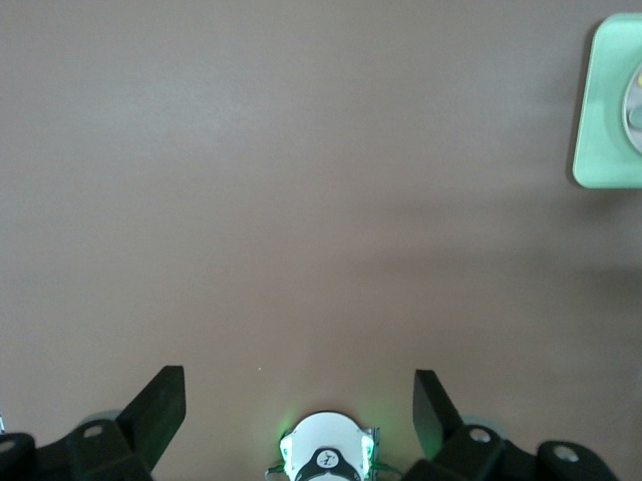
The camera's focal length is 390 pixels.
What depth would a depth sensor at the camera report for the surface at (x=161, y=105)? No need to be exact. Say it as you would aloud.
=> sixty-four centimetres
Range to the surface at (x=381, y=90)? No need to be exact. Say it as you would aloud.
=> sixty-three centimetres
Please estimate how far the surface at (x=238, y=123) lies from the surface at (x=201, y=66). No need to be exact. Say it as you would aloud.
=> ten centimetres
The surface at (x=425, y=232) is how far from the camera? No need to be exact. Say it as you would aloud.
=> sixty-nine centimetres
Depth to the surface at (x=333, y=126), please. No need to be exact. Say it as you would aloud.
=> sixty-five centimetres
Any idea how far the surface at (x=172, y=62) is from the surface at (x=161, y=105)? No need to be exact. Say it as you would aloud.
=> seven centimetres
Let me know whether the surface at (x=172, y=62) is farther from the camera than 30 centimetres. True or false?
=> true
